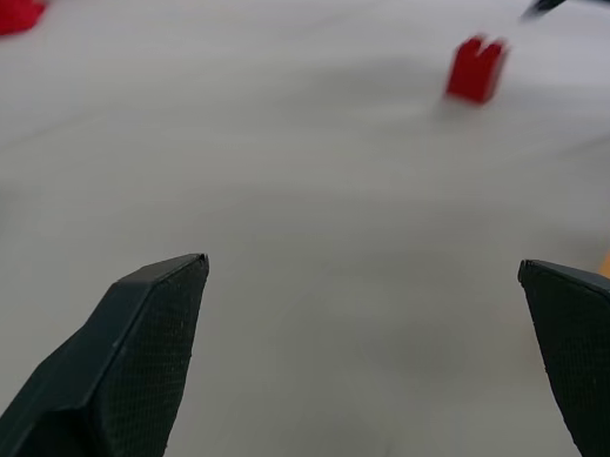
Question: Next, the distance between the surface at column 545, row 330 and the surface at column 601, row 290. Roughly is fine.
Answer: 0.02 m

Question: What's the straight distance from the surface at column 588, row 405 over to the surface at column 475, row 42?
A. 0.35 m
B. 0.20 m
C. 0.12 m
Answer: A

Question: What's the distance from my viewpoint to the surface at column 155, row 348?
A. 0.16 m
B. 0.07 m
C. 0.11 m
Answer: B

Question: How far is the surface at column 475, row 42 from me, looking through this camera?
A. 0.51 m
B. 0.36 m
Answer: B

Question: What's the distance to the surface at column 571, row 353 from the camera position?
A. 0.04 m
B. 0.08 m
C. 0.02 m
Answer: B

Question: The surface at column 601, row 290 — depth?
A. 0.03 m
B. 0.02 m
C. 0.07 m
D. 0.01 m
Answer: C

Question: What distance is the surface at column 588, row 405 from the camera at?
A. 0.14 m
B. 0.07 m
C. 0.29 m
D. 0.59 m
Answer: B

